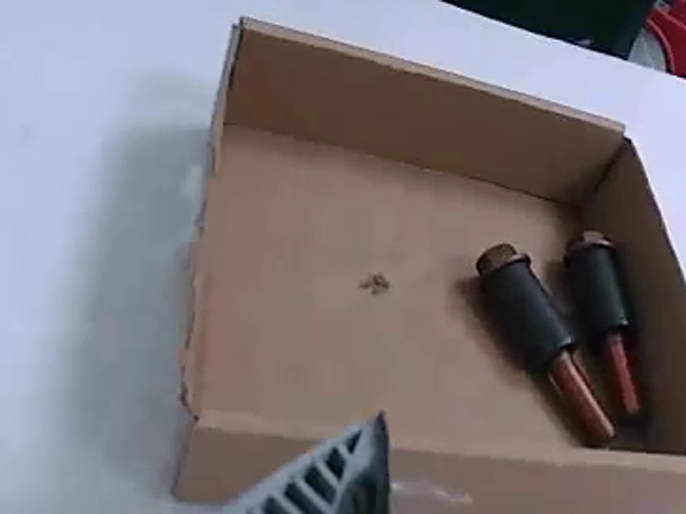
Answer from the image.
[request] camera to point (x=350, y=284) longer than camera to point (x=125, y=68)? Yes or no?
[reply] No
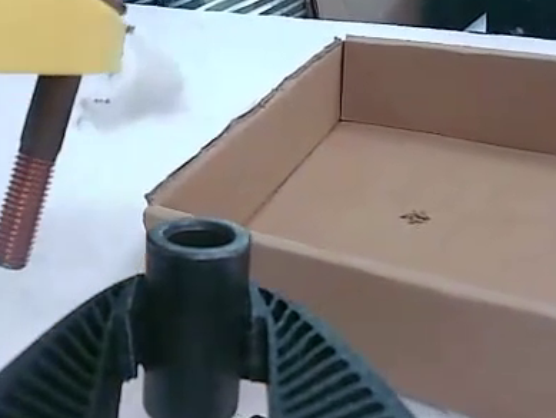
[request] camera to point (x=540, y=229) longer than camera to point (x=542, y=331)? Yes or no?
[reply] Yes
